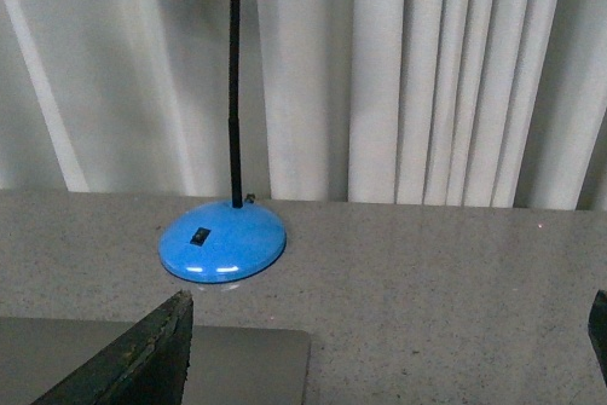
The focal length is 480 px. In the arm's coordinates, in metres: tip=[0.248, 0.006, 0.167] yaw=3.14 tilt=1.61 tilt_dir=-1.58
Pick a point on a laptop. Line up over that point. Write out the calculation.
Laptop: at (242, 392)
Where the gripper would land: below the image
Gap right in the image ≈ -0.091 m
Gap up in the image ≈ 0.179 m
Image right, in the arm's axes = (cos(yaw), sin(yaw)) = (cos(3.14), sin(3.14)) = (-1.000, 0.002)
Image up, in the arm's axes = (-sin(yaw), cos(yaw)) = (-0.002, -1.000)
Move = gap right × image right + gap up × image up = -0.091 × (-1.000, 0.002) + 0.179 × (-0.002, -1.000) = (0.091, -0.179) m
Goal = tip + move = (0.248, 0.006) + (0.091, -0.179) = (0.339, -0.173) m
Distance to move = √(0.091² + (-0.179)²) = 0.201 m
Already lined up (within 0.02 m)? 0.201 ≥ 0.02, so no
